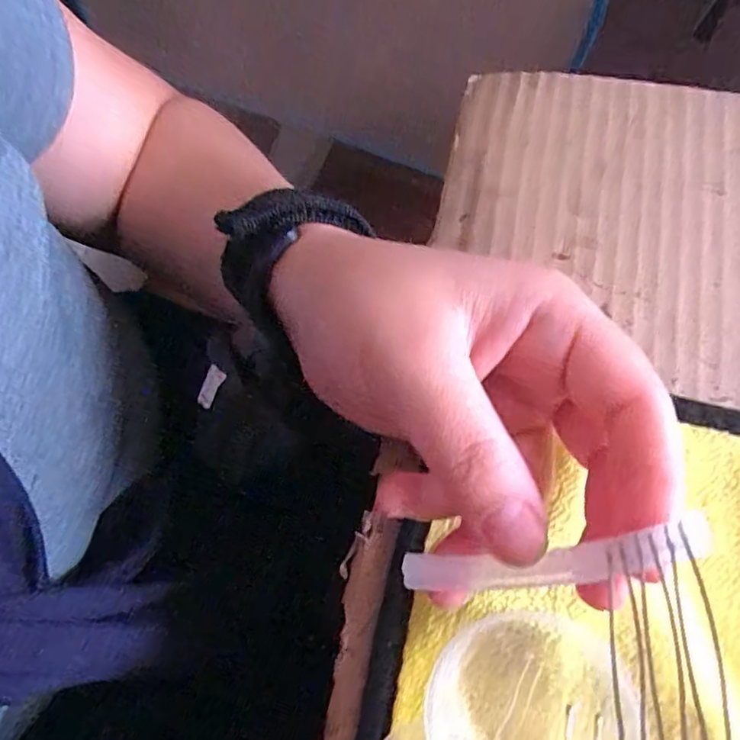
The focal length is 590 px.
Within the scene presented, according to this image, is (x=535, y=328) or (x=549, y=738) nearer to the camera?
(x=535, y=328)

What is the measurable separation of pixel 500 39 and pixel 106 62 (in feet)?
0.727

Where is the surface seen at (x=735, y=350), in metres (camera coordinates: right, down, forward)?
(0.131, -0.007, 0.212)

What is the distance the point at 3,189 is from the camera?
0.605 feet

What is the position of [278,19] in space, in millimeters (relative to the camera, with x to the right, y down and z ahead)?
(-62, -238, 401)

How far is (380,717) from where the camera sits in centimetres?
17.2

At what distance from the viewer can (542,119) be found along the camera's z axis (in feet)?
0.799

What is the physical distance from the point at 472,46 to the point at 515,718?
356 mm

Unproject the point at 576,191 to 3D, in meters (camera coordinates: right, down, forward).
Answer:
(0.082, -0.071, 0.234)

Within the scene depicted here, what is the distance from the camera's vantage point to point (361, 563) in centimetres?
19.0

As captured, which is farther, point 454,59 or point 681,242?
point 454,59

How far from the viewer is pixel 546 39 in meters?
0.340

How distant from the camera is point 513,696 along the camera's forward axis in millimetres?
169

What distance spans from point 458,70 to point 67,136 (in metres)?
0.245

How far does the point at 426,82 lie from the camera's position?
39.5cm

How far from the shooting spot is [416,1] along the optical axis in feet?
1.137

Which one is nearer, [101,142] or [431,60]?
[101,142]

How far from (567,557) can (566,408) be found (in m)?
0.043

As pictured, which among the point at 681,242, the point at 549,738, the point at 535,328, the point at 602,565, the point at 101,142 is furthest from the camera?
the point at 101,142

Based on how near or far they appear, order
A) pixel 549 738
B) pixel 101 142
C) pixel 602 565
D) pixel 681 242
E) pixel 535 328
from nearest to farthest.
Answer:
1. pixel 602 565
2. pixel 535 328
3. pixel 549 738
4. pixel 681 242
5. pixel 101 142

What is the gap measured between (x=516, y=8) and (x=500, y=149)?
0.465 ft

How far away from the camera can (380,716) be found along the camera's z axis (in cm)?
17.2
